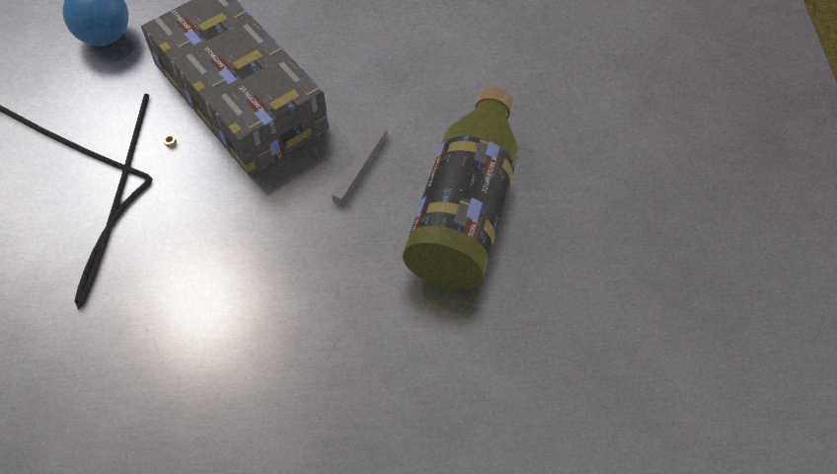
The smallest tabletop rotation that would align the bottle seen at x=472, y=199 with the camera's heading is 17°.
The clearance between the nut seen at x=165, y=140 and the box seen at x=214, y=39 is 1.1 inches.
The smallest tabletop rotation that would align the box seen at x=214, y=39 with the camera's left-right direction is 52°.
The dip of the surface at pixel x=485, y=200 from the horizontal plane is 38°.
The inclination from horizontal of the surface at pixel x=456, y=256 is 90°.
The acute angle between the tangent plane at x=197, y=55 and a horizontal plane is 0°.
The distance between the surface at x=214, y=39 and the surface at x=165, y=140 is 3.8 inches.
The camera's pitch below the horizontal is 58°.
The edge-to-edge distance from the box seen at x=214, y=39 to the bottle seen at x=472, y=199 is 4.1 inches.
